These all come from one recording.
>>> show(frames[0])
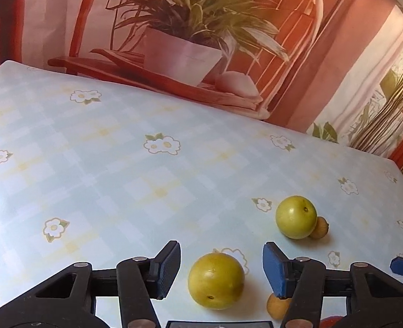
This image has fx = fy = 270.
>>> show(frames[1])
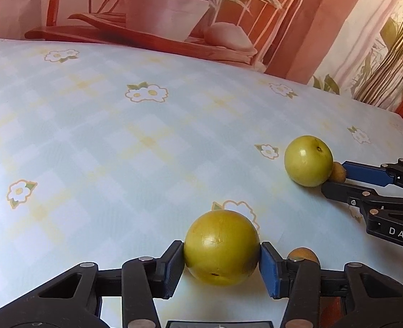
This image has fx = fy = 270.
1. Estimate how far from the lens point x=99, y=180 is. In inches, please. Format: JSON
{"value_in": 7.5}
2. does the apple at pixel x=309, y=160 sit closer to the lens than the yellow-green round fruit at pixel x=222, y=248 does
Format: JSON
{"value": false}
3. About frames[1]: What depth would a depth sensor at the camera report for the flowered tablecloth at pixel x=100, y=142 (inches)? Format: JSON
{"value_in": 8.5}
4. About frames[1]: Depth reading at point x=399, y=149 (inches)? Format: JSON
{"value_in": 15.1}
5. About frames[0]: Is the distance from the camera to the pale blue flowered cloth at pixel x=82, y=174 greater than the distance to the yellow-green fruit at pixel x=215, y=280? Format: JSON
{"value": true}
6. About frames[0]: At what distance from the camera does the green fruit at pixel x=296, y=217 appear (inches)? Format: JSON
{"value_in": 10.4}
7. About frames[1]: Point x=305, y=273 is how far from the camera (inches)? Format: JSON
{"value_in": 3.3}
